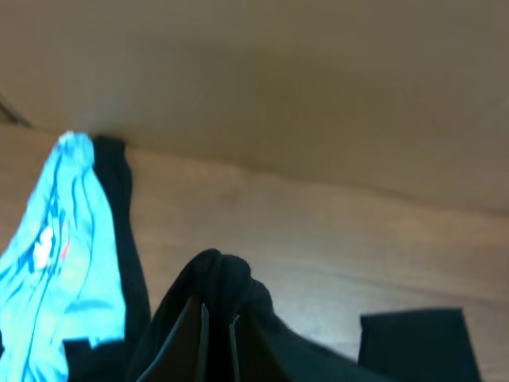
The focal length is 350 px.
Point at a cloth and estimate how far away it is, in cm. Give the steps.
Pixel: (44, 297)
Endpoints: (9, 243), (124, 331)
Size in pixels = sqrt((124 - 9)**2 + (331 - 243)**2) = 145 px
Actual size ~ 21.3 cm
Depth = focal length * actual size / size in pixels = 350 * 21.3 / 145 = 51.4 cm
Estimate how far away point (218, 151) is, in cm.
59.5
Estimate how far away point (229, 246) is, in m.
0.559
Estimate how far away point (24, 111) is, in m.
0.612
